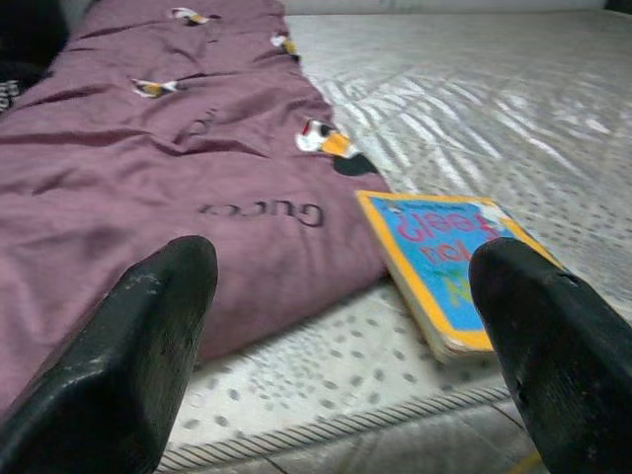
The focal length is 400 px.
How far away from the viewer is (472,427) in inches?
9.47

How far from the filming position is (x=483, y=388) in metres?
0.25

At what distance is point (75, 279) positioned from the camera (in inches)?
8.43

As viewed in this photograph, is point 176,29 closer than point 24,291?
No

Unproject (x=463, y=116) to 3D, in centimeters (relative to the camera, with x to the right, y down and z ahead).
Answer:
(22.7, -18.8, 62.6)

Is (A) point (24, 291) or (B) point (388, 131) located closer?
(A) point (24, 291)

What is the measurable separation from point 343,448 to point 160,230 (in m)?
0.17

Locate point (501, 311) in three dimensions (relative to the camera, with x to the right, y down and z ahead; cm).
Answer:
(3.9, 1.6, 8.6)

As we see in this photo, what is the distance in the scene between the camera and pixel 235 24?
98.0 centimetres

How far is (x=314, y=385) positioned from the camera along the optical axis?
0.814 feet

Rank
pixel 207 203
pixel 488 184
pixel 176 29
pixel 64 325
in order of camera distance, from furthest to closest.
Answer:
pixel 176 29, pixel 488 184, pixel 207 203, pixel 64 325

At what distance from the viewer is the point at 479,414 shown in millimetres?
241

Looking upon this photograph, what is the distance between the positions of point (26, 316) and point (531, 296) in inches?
8.55

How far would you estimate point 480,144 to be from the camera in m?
0.55

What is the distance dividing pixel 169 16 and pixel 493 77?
758mm

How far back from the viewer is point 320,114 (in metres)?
0.55

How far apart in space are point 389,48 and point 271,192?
2.584ft

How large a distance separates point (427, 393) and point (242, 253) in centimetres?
14.2

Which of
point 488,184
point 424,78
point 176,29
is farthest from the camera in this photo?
point 176,29

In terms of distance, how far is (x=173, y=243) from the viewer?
0.09 metres

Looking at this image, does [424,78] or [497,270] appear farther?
[424,78]

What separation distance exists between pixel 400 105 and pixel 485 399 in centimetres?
51.9

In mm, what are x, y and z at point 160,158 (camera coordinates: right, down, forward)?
(-171, -85, 438)
